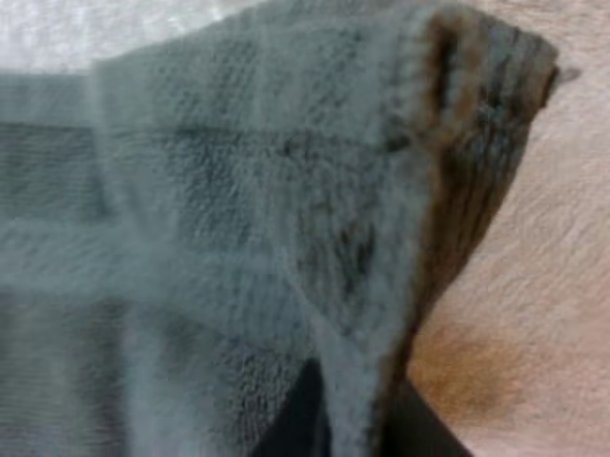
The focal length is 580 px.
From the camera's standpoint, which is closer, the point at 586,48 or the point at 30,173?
the point at 30,173

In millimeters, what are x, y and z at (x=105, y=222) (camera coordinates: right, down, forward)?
(-59, -4, 167)

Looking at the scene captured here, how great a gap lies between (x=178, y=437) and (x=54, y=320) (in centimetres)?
5.0

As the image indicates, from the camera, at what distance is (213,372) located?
0.166 meters

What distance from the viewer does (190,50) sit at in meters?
0.155

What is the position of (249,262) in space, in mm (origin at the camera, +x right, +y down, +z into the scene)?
(-17, 7, 161)

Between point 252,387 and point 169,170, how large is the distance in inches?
2.58

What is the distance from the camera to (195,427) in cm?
17.1

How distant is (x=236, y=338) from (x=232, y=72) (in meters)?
0.073

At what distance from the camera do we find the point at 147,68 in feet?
0.514

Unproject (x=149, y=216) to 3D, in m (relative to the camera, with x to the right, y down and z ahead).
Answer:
(-0.046, -0.006, 0.164)

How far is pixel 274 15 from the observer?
159mm

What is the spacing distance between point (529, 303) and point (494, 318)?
1.3cm

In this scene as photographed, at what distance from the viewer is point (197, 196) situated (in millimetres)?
161

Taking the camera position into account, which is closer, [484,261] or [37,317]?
[37,317]

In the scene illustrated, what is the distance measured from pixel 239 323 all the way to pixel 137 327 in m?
0.031

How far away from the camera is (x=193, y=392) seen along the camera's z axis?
16.8 cm

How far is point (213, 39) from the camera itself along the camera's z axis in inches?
6.06

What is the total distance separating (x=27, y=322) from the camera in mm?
171

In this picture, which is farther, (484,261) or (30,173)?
(484,261)

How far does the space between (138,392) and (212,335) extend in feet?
0.097
